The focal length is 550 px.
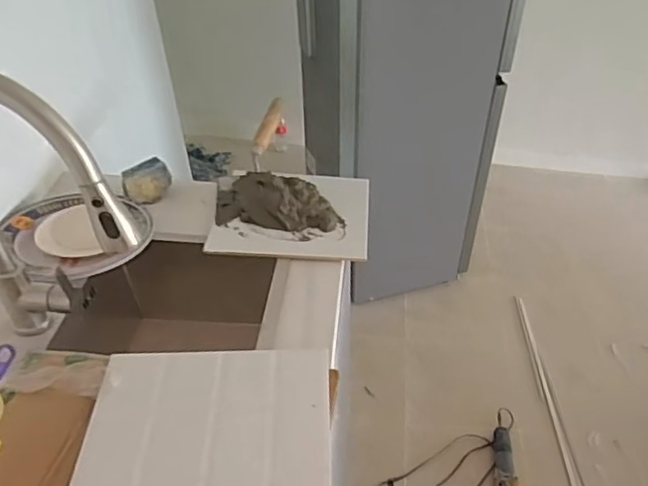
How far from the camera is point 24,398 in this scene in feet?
2.66

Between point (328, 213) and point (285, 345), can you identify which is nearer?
point (285, 345)

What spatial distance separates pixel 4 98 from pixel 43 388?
1.251 ft

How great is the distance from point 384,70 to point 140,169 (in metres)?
1.13

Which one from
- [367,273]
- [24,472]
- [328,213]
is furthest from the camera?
[367,273]

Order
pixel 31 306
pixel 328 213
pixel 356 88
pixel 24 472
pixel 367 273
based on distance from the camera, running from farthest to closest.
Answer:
pixel 367 273, pixel 356 88, pixel 328 213, pixel 31 306, pixel 24 472

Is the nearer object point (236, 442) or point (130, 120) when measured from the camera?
point (236, 442)

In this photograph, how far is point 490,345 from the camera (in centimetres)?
218.7

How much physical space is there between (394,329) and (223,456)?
5.316ft

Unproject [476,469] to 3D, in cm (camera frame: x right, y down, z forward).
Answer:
(52.2, 78.1, 173.6)

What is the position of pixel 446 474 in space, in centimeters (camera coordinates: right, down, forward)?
(41.4, 78.9, 173.3)

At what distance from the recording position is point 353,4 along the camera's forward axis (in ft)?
5.58

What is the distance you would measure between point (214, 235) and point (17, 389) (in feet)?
1.42

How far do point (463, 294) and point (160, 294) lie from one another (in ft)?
5.48

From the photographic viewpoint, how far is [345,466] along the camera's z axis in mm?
1705

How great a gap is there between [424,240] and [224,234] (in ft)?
4.60

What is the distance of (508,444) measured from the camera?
1.79 meters

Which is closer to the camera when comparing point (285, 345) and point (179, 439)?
point (179, 439)

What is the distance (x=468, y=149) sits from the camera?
217.3cm

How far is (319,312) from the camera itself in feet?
3.24

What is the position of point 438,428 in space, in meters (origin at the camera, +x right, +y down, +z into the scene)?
(0.424, 0.686, 1.908)

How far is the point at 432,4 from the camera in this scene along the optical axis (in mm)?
1925

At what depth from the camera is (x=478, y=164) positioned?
2.20 meters
